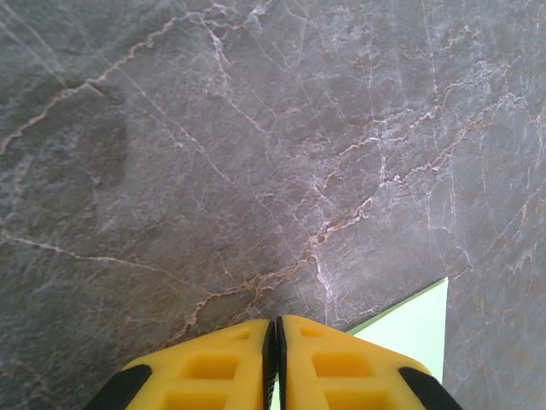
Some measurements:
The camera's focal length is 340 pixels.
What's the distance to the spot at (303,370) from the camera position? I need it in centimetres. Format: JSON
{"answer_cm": 6.2}
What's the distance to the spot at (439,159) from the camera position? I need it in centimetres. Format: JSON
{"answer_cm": 12.4}
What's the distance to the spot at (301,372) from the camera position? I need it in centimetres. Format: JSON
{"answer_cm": 6.1}
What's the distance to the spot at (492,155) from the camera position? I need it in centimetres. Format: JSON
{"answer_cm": 14.4}
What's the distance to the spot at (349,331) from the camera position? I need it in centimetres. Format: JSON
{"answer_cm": 11.2}
